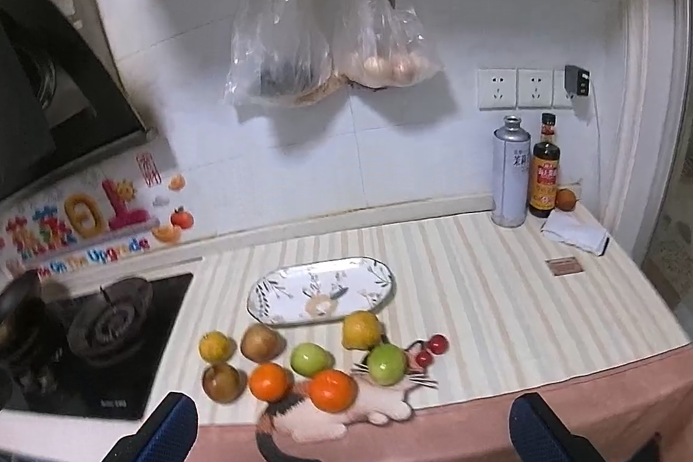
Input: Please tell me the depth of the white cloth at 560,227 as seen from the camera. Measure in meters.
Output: 0.735 m.
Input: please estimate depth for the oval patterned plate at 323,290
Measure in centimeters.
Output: 72.7 cm.
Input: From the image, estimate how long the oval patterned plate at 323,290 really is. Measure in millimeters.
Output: 282 mm.
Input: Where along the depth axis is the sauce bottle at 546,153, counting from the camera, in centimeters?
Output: 69.3 cm.
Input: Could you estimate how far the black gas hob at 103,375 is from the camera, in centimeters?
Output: 64.6 cm.
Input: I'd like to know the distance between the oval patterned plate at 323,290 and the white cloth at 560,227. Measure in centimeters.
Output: 53.3 cm.
